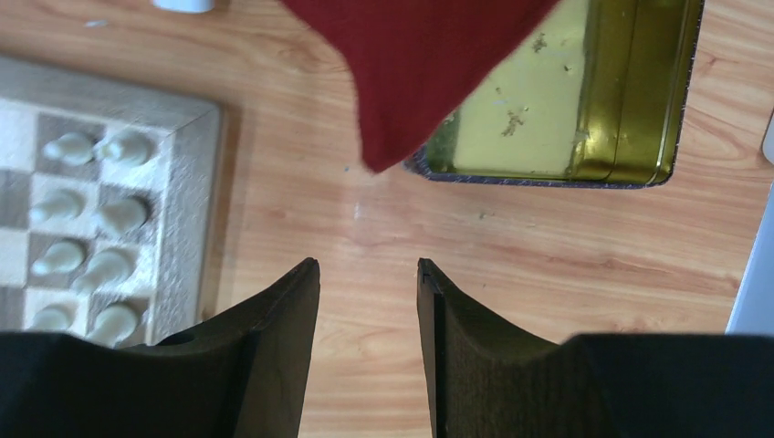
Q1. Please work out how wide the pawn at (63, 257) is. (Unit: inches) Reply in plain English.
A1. Approximately 0.6 inches.

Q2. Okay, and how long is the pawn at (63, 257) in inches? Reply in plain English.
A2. Roughly 1.0 inches.

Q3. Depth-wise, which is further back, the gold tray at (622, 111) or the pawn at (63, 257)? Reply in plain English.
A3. The gold tray is deeper.

